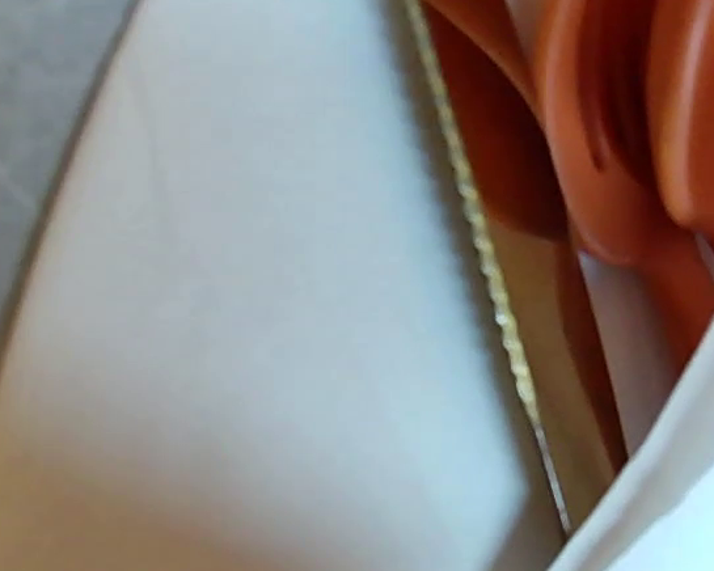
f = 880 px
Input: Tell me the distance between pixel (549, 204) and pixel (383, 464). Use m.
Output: The straight-line distance between pixel (549, 204) and pixel (383, 464) is 0.028 meters.
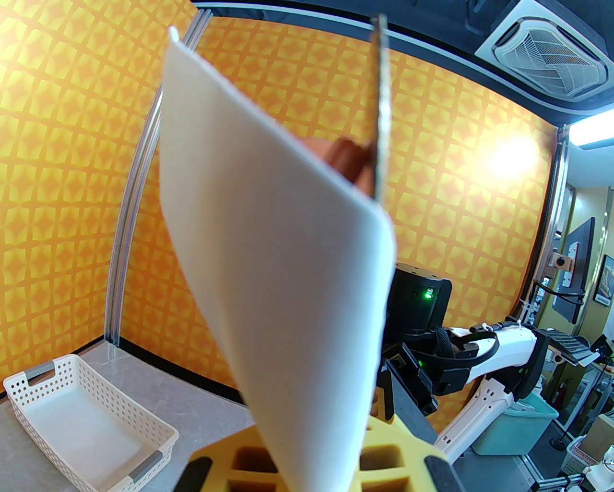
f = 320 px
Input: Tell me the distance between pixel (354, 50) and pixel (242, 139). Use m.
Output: The straight-line distance between pixel (354, 50) and pixel (242, 139) is 0.763 meters.
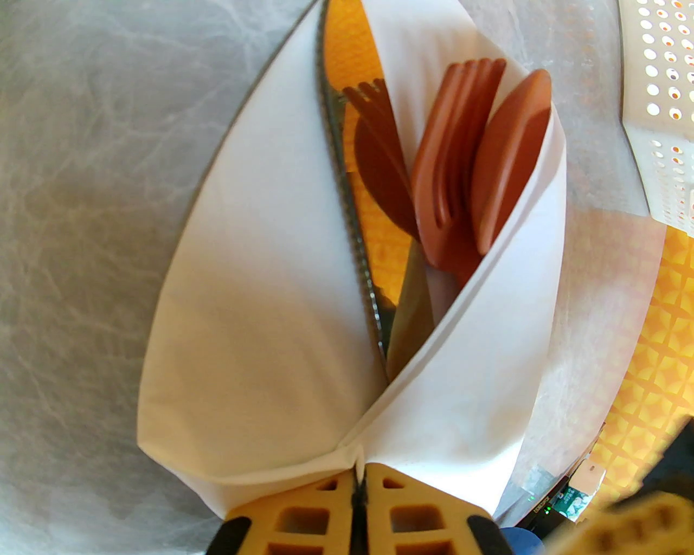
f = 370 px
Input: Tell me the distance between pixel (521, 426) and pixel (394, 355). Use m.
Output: The straight-line distance between pixel (521, 426) and pixel (394, 355) is 0.068 meters.
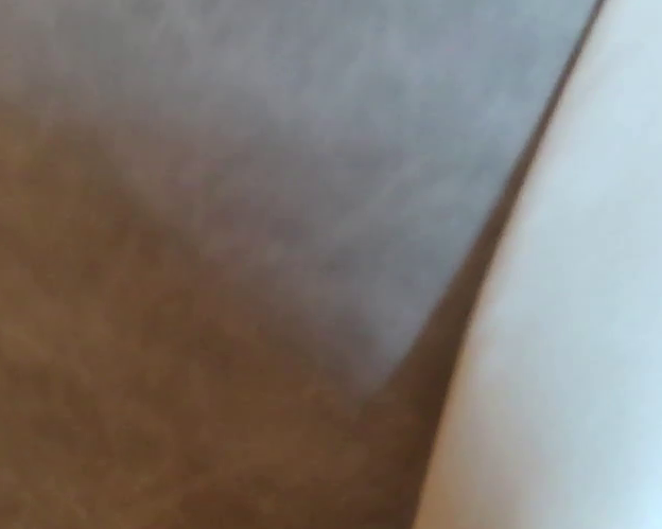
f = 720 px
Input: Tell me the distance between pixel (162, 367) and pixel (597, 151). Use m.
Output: The straight-line distance between pixel (162, 367) and pixel (597, 151) is 0.051 meters.
